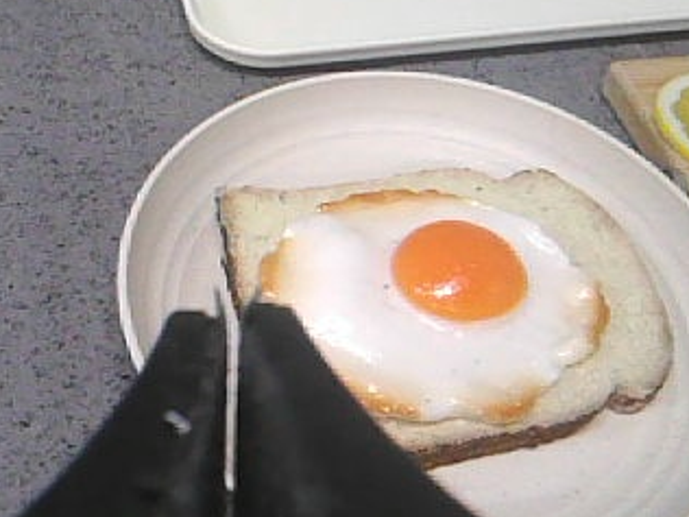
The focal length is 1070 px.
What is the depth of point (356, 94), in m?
0.404
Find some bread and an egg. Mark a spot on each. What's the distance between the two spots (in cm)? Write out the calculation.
Bread: at (626, 367), depth ≈ 32.3 cm
Egg: at (448, 308), depth ≈ 32.4 cm
Offset across the image ≈ 5.6 cm
Depth offset = 32.4 - 32.3 = 0.1 cm
Distance = sqrt(offset across the image^2 + depth offset^2) = sqrt(5.6^2 + 0.1^2) = 5.6 cm
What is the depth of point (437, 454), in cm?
30.3
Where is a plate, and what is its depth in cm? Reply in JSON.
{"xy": [602, 498], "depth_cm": 30.4}
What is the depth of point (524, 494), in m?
0.307
